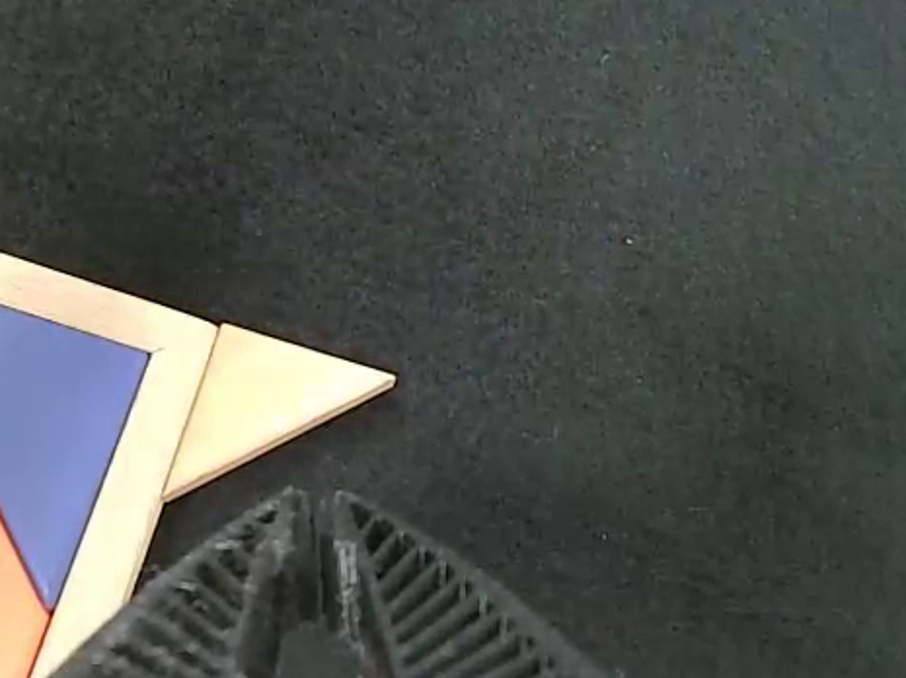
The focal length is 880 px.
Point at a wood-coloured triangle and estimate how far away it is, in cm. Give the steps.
Position in the image: (260, 400)
Edges: (222, 324), (281, 443)
Apparent size = √((281 − 222)² + (443 − 324)²) = 133 px
Real size ≈ 2.6 cm
Distance from the camera = focal length × real size / apparent size = 880 × 2.6 / 133 = 17.2 cm
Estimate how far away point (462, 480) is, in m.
0.177
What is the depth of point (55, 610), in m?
0.152
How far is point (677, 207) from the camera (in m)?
0.203
